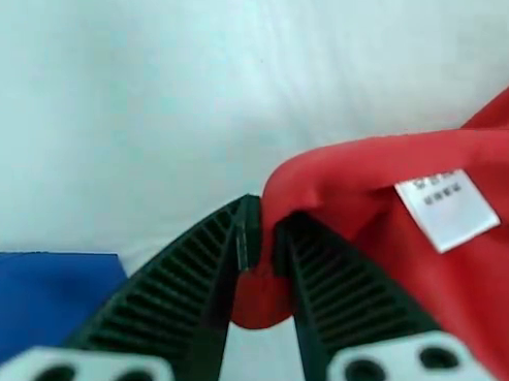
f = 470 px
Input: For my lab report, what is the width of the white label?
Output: 2.0 centimeters
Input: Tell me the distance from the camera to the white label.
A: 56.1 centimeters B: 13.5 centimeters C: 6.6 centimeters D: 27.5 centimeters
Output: B
